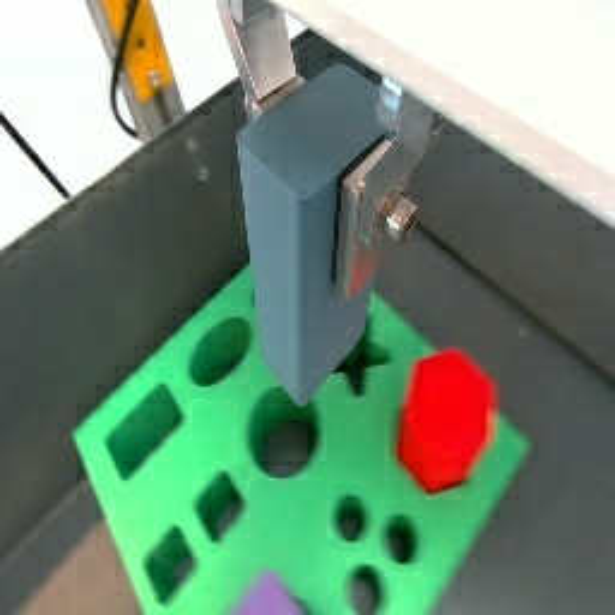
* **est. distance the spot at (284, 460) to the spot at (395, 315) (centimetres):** 12.3
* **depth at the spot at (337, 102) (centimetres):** 12.1
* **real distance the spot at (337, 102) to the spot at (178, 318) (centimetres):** 24.9
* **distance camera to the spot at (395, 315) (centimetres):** 29.7
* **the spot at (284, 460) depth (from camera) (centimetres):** 29.9
